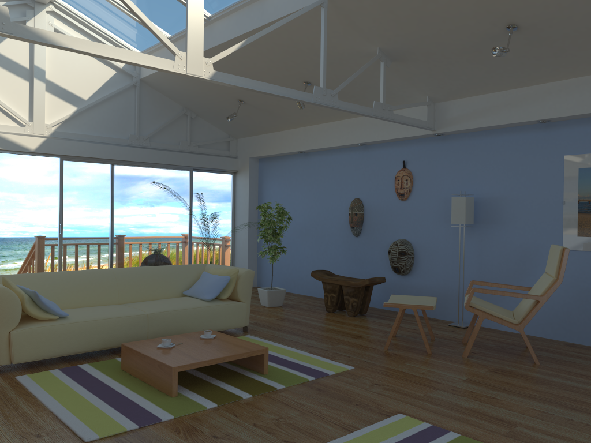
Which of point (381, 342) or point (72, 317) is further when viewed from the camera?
point (381, 342)

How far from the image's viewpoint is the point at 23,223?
41.3ft

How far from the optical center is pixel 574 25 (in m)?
4.22

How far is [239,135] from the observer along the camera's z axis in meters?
8.71

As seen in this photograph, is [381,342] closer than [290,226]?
Yes

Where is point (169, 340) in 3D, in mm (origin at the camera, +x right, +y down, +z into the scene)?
(-940, 884, 3815)

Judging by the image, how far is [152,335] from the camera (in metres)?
4.53

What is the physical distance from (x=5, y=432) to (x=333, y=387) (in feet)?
6.61

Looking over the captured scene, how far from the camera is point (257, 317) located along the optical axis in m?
6.08

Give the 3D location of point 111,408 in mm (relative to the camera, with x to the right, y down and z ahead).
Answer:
(-1117, 1138, 3111)

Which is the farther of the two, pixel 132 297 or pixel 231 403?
pixel 132 297

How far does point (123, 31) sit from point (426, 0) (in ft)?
14.8

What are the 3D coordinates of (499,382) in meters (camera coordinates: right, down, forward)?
(1.50, 1.19, 3.76)

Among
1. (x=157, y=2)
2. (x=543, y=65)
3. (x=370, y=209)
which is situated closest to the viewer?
(x=543, y=65)

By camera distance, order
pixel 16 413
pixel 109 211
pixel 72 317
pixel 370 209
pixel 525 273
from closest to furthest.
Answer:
1. pixel 16 413
2. pixel 72 317
3. pixel 525 273
4. pixel 370 209
5. pixel 109 211

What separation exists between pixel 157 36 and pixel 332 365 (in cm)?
282

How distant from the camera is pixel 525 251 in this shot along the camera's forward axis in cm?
538

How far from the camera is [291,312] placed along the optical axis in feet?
21.1

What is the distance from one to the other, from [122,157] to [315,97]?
392cm

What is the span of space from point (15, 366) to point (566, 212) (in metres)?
5.13

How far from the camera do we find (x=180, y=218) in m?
8.22

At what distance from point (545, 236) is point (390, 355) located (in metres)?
2.13

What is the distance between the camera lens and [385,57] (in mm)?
5329
